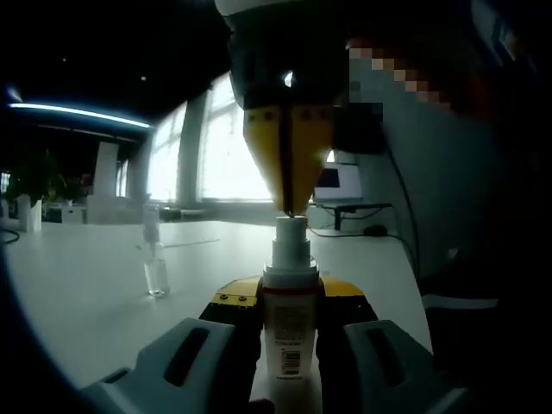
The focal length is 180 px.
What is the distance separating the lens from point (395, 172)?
1051 mm

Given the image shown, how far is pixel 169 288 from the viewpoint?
19.7cm

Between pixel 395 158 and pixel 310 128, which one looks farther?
pixel 395 158

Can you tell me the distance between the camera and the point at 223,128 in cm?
203.9

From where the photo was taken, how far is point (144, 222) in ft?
0.603

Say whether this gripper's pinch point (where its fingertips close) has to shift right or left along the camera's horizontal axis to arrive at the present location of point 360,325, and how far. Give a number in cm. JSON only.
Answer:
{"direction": "right", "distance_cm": 3.4}

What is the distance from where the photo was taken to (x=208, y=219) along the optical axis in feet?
5.881

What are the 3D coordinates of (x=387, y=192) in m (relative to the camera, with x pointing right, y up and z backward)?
(0.719, 0.059, -1.083)

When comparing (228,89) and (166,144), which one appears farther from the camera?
(166,144)

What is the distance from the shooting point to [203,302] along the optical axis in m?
0.186

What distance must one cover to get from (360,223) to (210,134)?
2.075m

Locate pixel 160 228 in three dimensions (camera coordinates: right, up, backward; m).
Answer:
(-0.574, -0.131, -0.730)

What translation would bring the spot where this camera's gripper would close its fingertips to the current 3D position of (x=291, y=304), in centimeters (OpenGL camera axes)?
(0.8, -0.3, 4.1)

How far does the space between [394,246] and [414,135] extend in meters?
0.982

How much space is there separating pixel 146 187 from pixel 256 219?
327.1 cm

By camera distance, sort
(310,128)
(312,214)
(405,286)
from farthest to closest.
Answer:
(312,214)
(405,286)
(310,128)

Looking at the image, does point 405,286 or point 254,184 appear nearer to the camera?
point 405,286

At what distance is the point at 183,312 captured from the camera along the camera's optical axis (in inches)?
6.03

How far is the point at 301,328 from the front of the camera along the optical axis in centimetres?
8.3

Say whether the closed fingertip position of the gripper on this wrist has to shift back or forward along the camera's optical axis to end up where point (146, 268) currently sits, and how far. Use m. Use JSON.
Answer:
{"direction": "forward", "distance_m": 0.050}

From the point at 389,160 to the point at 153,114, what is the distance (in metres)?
4.263

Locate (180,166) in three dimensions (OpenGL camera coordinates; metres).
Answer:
(-1.529, 0.527, -2.456)

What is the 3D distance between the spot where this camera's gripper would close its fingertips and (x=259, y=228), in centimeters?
82.0

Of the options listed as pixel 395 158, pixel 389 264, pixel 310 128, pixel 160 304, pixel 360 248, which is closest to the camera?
pixel 310 128

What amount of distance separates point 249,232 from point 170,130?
324.1 cm

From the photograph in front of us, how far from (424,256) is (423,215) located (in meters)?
0.285

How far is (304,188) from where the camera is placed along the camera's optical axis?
8.8 cm
